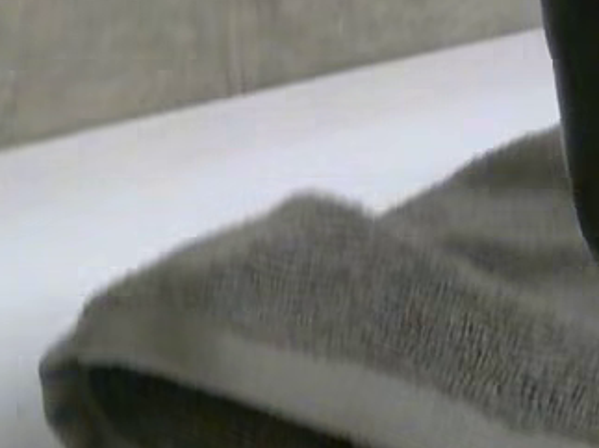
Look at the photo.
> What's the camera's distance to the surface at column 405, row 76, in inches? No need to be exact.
approx. 27 inches
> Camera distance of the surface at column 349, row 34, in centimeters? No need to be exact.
approx. 71 centimeters
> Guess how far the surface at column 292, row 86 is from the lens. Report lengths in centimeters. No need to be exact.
approx. 69 centimeters
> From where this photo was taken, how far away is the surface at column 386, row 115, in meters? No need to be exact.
approx. 0.61 meters
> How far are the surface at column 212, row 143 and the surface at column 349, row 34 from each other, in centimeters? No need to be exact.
approx. 21 centimeters
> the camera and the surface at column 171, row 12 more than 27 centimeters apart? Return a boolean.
true
